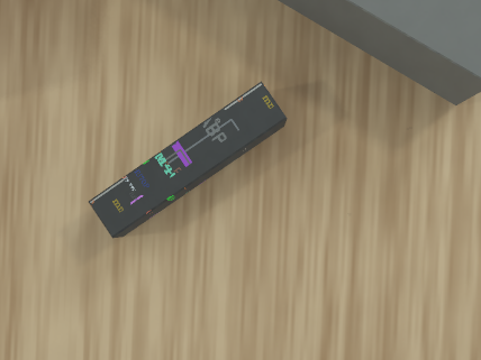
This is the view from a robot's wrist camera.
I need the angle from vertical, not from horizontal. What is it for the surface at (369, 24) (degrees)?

around 0 degrees

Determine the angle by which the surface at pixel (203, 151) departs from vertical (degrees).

around 90 degrees

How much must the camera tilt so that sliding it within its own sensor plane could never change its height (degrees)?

around 4 degrees

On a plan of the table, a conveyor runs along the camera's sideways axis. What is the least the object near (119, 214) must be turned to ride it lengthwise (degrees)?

around 34 degrees

